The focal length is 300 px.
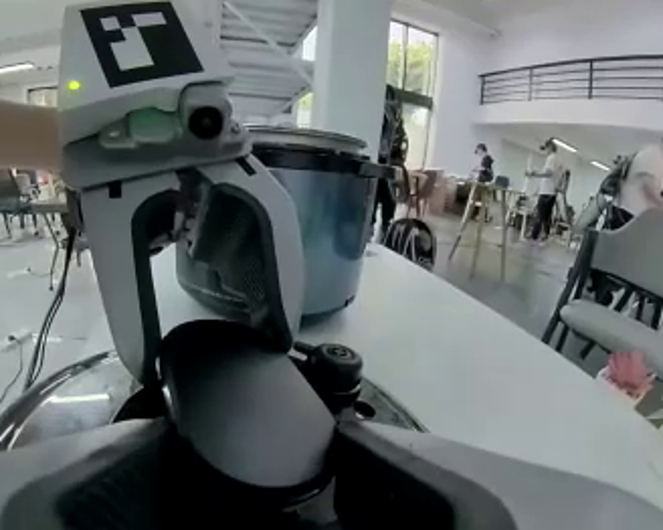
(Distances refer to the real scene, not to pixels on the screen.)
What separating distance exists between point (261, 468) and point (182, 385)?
0.128 ft

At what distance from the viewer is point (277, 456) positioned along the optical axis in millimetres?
75

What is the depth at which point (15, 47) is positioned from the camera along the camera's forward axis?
2348mm

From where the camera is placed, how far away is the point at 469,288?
225.7cm

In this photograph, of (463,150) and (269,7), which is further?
(463,150)

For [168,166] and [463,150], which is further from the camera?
[463,150]

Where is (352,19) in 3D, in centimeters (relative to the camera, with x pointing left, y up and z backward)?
(-12.8, 95.4, -104.1)

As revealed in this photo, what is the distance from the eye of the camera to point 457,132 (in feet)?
21.54

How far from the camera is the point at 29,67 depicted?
9.453ft

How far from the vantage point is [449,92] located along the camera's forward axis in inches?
245.92

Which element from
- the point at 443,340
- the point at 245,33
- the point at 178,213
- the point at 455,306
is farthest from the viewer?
the point at 245,33

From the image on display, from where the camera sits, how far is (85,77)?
0.325 ft

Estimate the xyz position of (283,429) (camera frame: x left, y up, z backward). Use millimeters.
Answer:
(13, -50, -85)

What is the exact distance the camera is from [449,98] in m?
6.29

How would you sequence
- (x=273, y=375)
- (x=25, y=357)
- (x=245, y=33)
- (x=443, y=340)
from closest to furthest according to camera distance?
(x=273, y=375), (x=443, y=340), (x=25, y=357), (x=245, y=33)

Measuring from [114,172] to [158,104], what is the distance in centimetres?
4.2

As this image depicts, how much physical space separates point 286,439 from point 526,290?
286.6 centimetres

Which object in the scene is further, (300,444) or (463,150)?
(463,150)

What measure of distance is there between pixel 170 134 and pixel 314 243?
7.35 inches

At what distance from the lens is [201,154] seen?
0.486ft

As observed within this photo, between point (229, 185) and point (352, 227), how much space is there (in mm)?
189

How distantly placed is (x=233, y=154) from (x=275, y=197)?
0.113 feet

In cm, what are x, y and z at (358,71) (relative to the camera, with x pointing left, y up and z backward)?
(-13.5, 75.5, -112.0)
